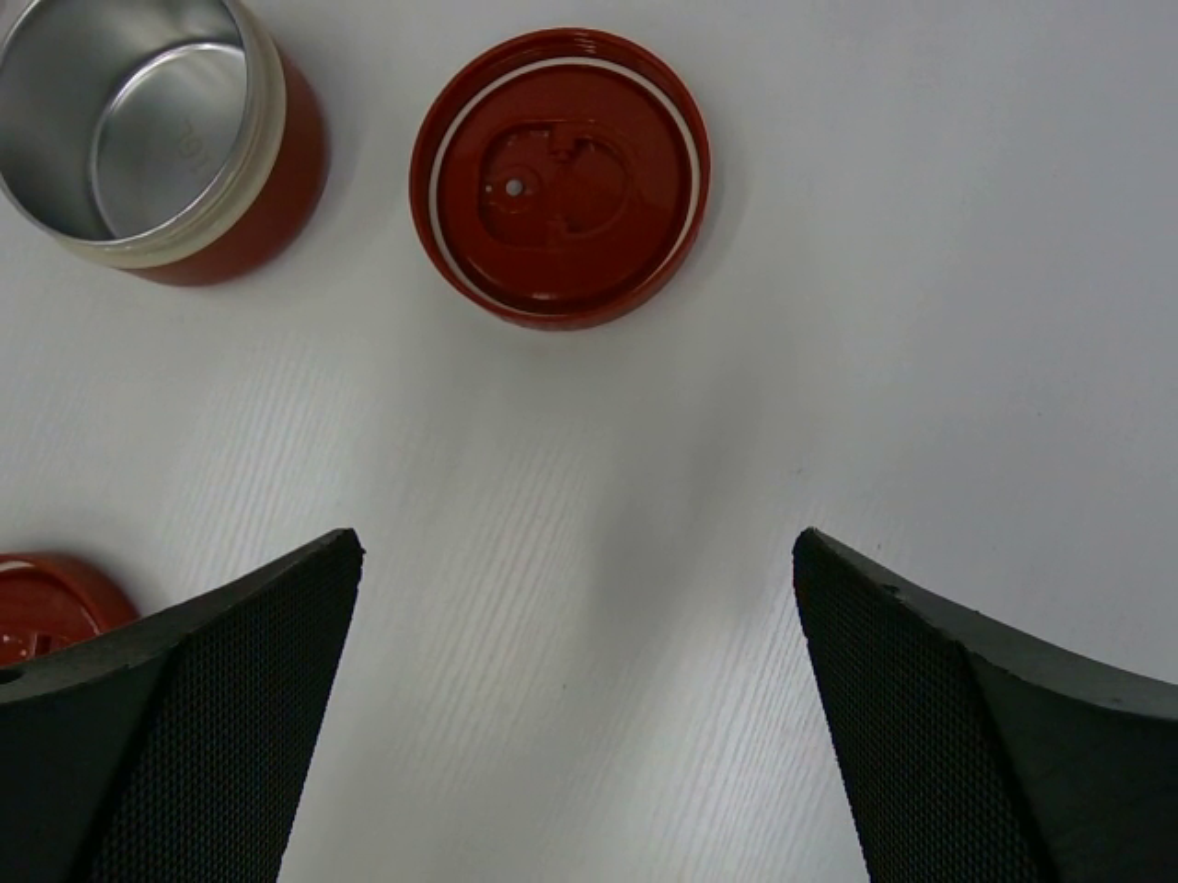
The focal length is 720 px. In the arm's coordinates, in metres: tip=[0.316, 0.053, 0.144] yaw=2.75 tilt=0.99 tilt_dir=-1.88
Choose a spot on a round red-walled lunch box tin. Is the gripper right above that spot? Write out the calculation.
Round red-walled lunch box tin: at (177, 170)
Going straight down, the gripper lands at: (619, 538)
Error right in the picture ~ -0.192 m
Error up in the picture ~ 0.159 m
Picture right, in the arm's axes = (cos(yaw), sin(yaw)) = (cos(2.75), sin(2.75)) = (-0.924, 0.382)
Picture up, in the arm's axes = (-sin(yaw), cos(yaw)) = (-0.382, -0.924)
Move = error right * picture right + error up * picture up = -0.192 * (-0.924, 0.382) + 0.159 * (-0.382, -0.924) = (0.117, -0.220) m
New position = tip + move = (0.316, 0.053) + (0.117, -0.220) = (0.433, -0.167) m
Distance to move = sqrt(0.117**2 + (-0.220)**2) = 0.249 m
Lined up (within 0.02 m)? 0.249 >= 0.02, so no
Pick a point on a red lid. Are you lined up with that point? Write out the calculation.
Red lid: at (562, 164)
Going straight down, the gripper lands at: (619, 538)
Error right in the picture ~ -0.022 m
Error up in the picture ~ 0.149 m
Picture right, in the arm's axes = (cos(yaw), sin(yaw)) = (cos(2.75), sin(2.75)) = (-0.924, 0.382)
Picture up, in the arm's axes = (-sin(yaw), cos(yaw)) = (-0.382, -0.924)
Move = error right * picture right + error up * picture up = -0.022 * (-0.924, 0.382) + 0.149 * (-0.382, -0.924) = (-0.037, -0.146) m
New position = tip + move = (0.316, 0.053) + (-0.037, -0.146) = (0.279, -0.093) m
Distance to move = sqrt((-0.037)**2 + (-0.146)**2) = 0.151 m
Lined up (within 0.02 m)? 0.151 >= 0.02, so no
